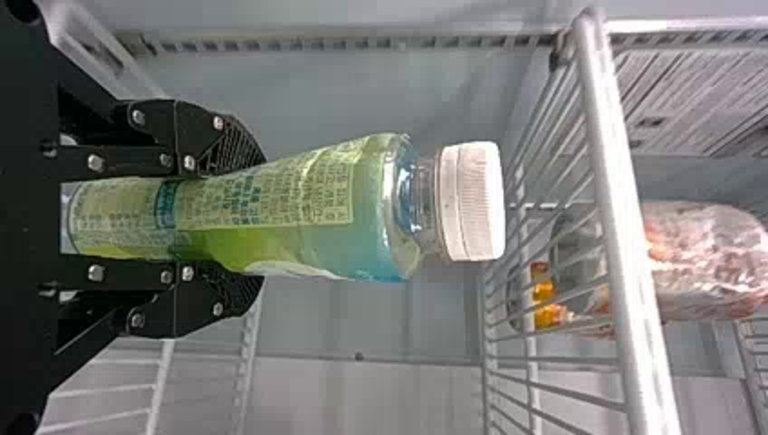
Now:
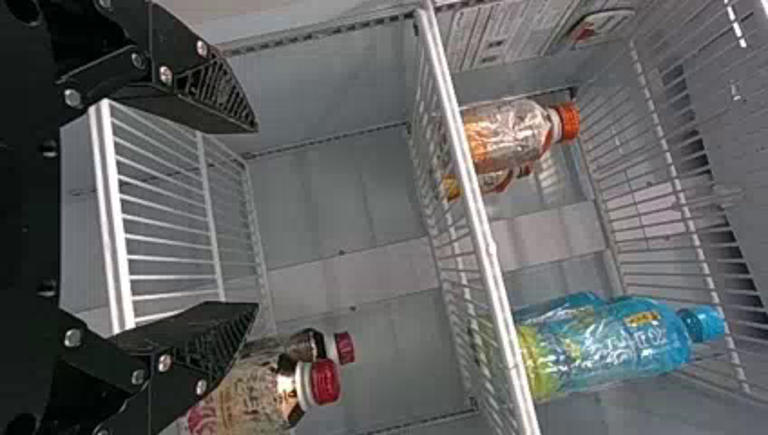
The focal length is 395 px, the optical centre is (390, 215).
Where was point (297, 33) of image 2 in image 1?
[370, 34]
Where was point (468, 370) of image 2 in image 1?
out of view
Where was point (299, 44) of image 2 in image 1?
[369, 52]
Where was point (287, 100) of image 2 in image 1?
[336, 140]
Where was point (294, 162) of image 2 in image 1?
hidden
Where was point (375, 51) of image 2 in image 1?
[476, 93]
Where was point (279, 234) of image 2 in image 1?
[286, 310]
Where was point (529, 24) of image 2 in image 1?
[717, 101]
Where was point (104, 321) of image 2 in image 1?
hidden
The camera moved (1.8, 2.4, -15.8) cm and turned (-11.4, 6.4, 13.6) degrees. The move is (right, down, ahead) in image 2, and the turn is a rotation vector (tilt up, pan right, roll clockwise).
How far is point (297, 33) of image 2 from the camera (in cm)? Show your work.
Same point in image 1: (370, 34)
Lens distortion: small
Corrected for the turn = (370, 34) rotated by (11.4, -6.4, -13.6) degrees = (262, -59)
Disparity in y = -59 - 33 = -92 px
Pixels from centre = -59 - 215 = -274 px
Depth = (focal length × move down - pixels from centre × move ahead) / disparity = (395 × 2.4 - (-274) × (-15.8)) / (-92) = (948 - 4329.2) / (-92) = -3381.2 / (-92) = 36.8 cm
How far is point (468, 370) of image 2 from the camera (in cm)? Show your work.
Same point in image 1: out of view, so can't triangulate
Depth by eye ≈ 59.4 cm
